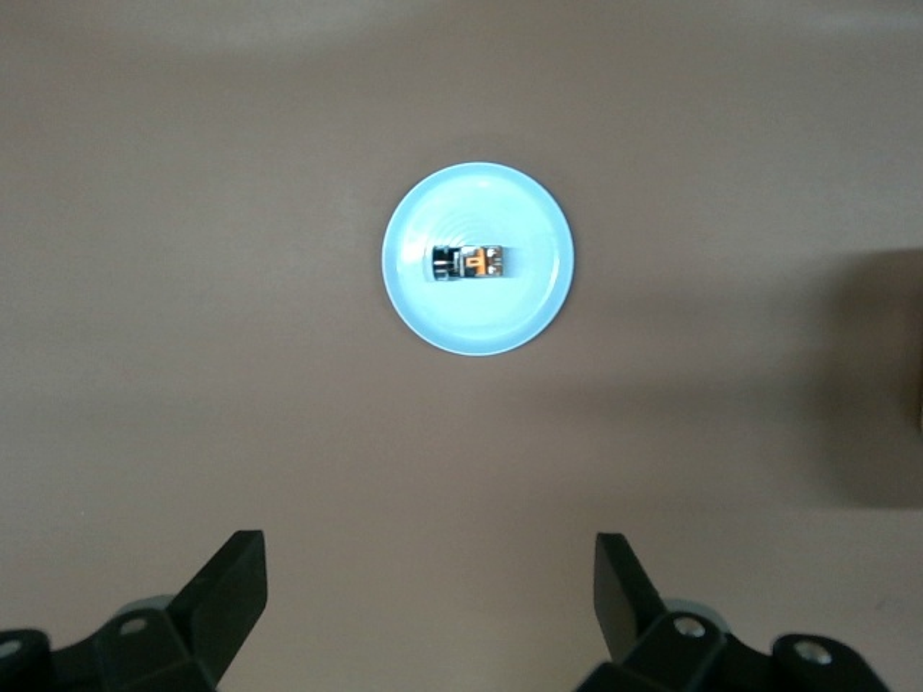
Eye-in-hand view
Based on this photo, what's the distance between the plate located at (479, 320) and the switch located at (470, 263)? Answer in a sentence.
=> In the real scene, the plate and the switch are separated by 63 millimetres, point to point.
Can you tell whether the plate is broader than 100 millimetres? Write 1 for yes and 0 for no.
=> 1
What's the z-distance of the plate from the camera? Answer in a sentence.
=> In camera coordinates, the plate has a depth of 565 millimetres.
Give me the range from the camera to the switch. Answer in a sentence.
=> From where the picture was taken, the switch is about 532 millimetres away.
